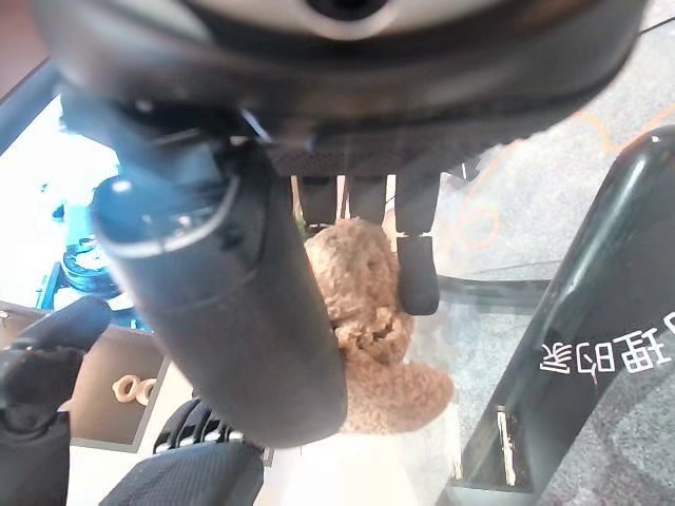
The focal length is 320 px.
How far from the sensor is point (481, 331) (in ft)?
2.376

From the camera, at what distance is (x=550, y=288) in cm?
27.8

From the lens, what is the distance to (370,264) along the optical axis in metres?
0.100

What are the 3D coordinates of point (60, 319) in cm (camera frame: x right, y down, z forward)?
(-13.0, 2.7, 14.9)

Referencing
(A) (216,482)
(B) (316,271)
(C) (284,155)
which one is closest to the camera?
(C) (284,155)

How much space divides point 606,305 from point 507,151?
2.438 ft

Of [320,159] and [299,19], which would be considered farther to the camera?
[320,159]

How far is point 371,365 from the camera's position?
95 mm

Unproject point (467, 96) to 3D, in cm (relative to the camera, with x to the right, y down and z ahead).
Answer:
(2.0, -2.6, 4.9)

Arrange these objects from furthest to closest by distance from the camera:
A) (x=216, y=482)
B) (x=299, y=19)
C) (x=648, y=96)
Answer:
1. (x=648, y=96)
2. (x=216, y=482)
3. (x=299, y=19)

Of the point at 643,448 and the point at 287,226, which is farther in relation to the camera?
the point at 643,448

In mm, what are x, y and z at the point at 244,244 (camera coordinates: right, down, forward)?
(-16, -3, 55)

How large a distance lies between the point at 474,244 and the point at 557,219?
240mm

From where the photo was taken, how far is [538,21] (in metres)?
0.042

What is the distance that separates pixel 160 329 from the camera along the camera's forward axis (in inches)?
2.37

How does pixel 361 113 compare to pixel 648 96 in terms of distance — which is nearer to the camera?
pixel 361 113

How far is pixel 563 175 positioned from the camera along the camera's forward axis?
2.217 feet

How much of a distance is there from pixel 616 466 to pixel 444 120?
0.909 ft

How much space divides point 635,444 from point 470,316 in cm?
58.0

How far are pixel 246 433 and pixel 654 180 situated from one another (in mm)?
318

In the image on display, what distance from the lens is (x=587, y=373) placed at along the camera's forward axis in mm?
234

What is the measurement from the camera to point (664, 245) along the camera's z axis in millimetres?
212

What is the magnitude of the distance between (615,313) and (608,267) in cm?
3.8
